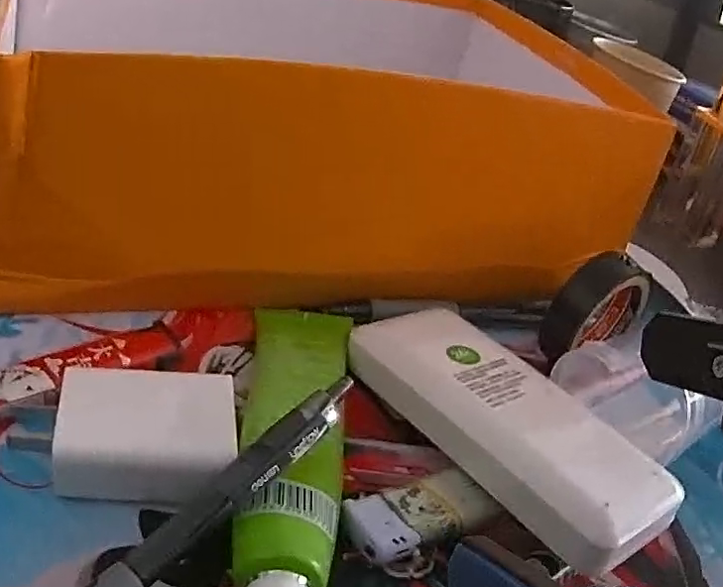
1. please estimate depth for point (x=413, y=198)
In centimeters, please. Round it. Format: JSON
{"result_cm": 28}
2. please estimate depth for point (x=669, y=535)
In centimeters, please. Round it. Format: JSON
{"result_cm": 25}
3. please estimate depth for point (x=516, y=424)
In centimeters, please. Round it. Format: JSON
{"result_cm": 23}
